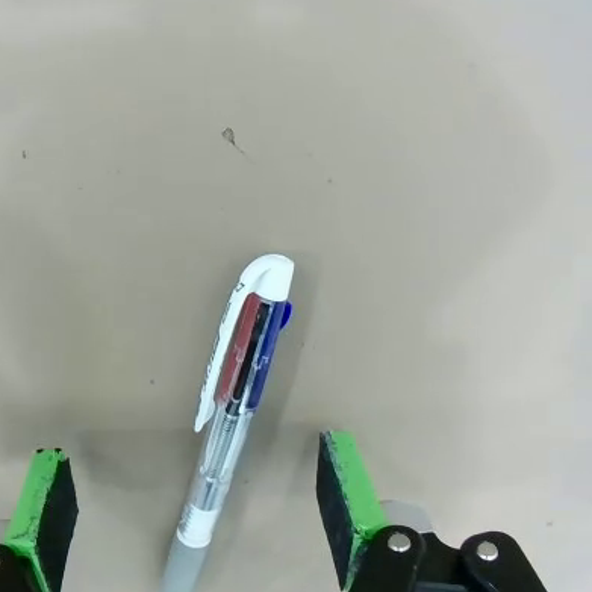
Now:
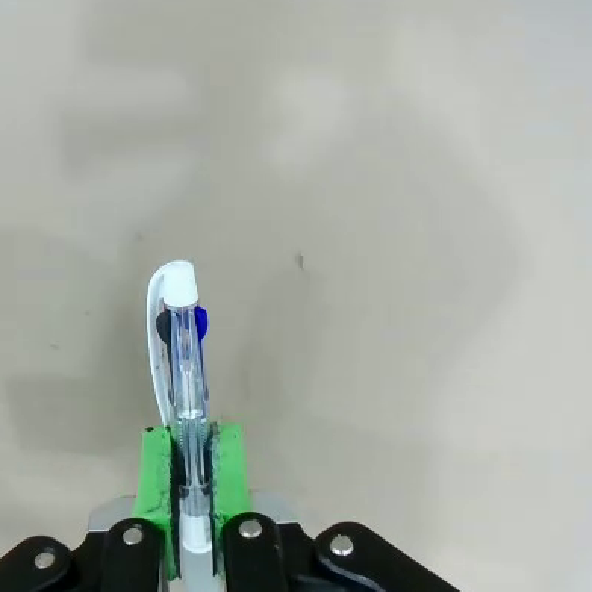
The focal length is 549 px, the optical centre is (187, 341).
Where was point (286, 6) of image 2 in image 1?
out of view
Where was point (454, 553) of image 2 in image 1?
[502, 461]
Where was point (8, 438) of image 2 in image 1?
out of view
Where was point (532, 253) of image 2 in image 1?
[537, 81]
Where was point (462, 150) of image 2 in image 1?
out of view
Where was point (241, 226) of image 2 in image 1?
[146, 110]
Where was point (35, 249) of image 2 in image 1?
out of view
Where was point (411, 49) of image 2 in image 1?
out of view
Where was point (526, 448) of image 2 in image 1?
[569, 327]
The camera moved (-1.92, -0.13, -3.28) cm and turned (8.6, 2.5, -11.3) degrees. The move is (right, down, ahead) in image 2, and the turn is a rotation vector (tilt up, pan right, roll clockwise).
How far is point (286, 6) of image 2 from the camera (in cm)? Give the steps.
Same point in image 1: out of view, so can't triangulate
Estimated depth ≈ 11.6 cm
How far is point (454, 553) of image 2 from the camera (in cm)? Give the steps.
Same point in image 1: (502, 461)
Lens distortion: too large to triangulate
Estimated depth ≈ 18.2 cm
